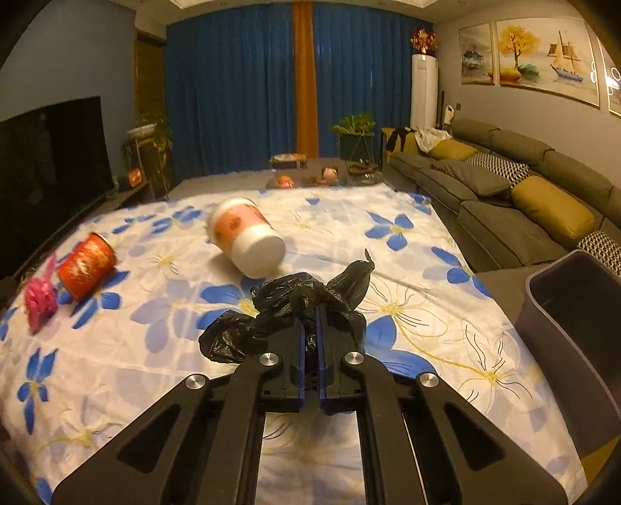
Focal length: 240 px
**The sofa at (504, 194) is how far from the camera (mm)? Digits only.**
1222

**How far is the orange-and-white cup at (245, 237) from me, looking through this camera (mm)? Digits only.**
228

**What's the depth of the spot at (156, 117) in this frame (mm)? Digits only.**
1685

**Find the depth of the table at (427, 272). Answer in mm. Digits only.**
255

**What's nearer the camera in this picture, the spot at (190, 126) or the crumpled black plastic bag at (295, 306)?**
crumpled black plastic bag at (295, 306)

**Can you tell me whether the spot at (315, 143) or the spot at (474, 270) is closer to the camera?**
spot at (474, 270)

